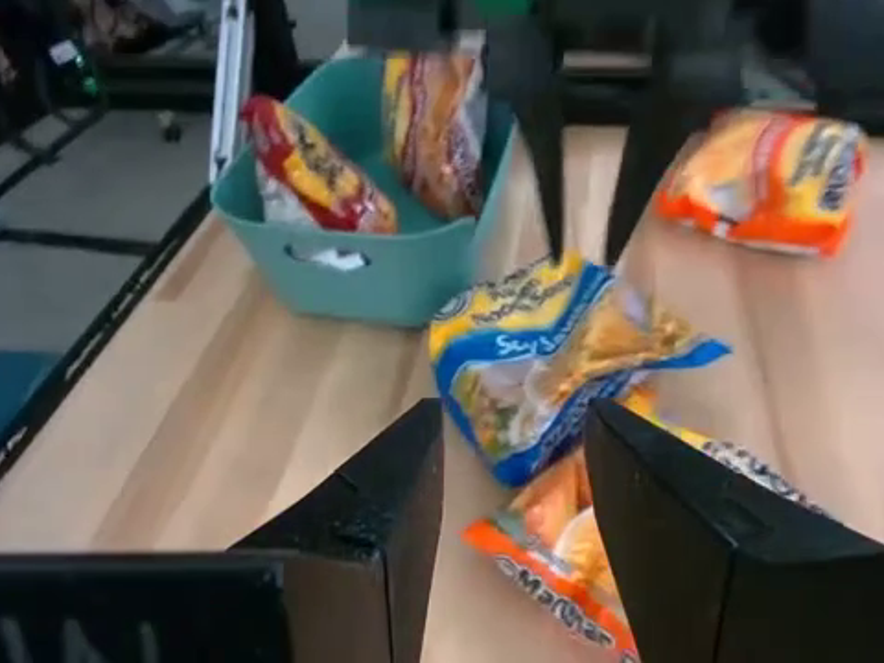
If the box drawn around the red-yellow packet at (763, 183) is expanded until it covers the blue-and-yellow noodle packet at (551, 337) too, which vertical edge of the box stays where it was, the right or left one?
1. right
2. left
1. right
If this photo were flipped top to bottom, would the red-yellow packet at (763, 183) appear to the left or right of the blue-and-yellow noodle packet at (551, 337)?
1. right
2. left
1. right
